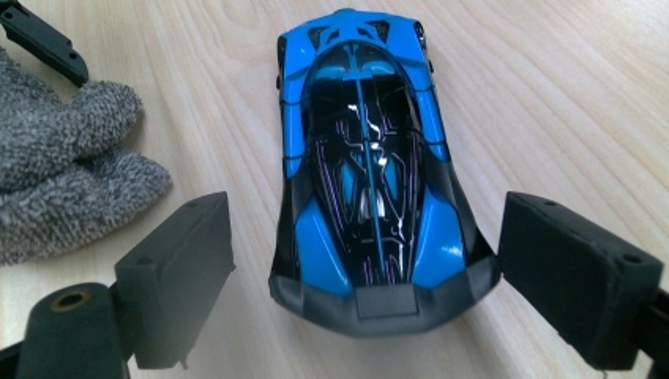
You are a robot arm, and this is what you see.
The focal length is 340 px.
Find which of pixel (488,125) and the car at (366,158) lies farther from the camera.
pixel (488,125)

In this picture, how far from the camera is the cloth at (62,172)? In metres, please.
0.118 m

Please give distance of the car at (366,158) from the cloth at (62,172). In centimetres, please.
10.6 cm

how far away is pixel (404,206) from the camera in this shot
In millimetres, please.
115 mm

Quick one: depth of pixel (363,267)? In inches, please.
4.2 in

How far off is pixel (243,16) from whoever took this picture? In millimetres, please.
200 mm

